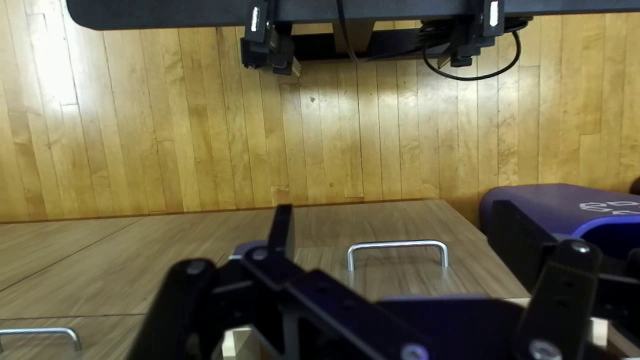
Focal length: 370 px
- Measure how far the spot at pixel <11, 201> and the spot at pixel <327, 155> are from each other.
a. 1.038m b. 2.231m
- a.
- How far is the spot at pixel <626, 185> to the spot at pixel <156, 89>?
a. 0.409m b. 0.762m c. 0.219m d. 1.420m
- d.
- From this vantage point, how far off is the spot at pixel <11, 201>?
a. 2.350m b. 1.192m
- b.
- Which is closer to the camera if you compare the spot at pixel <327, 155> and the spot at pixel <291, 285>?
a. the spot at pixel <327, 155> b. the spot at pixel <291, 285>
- b.
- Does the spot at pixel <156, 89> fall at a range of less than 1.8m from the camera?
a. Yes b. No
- a.
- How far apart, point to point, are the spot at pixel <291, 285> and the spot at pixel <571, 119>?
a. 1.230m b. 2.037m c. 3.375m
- a.
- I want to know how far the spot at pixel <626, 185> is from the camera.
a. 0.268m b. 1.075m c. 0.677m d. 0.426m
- b.
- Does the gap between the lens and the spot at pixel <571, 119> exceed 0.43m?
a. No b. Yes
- b.
